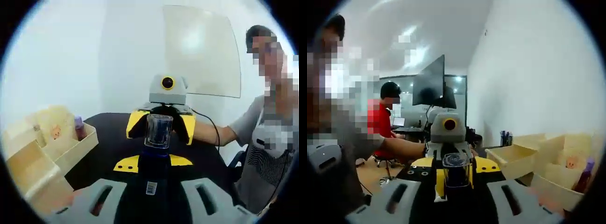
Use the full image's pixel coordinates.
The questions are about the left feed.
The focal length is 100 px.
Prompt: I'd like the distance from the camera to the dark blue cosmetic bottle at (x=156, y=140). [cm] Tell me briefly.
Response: It's about 10 centimeters away.

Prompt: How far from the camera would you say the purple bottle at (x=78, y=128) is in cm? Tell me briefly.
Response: It's roughly 25 centimeters from the lens.

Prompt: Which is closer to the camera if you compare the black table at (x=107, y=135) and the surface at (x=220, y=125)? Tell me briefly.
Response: That's the black table at (x=107, y=135).

